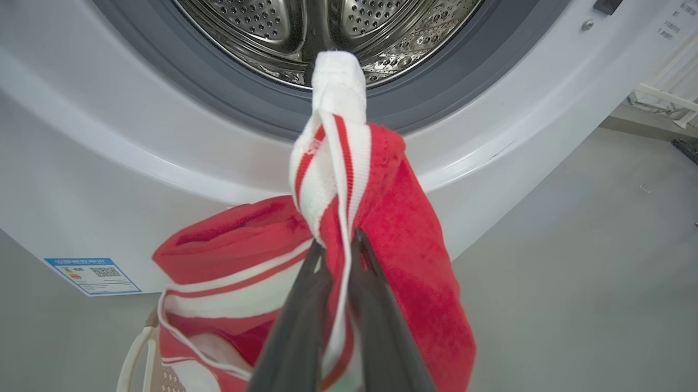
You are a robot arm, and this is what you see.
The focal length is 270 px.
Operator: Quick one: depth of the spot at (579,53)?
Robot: 20.8 cm
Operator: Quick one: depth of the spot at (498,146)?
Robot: 26.4 cm
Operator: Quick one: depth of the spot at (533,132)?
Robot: 25.1 cm
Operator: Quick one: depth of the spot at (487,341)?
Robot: 41.6 cm
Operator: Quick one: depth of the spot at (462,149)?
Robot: 27.0 cm
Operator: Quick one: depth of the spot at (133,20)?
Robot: 14.4 cm
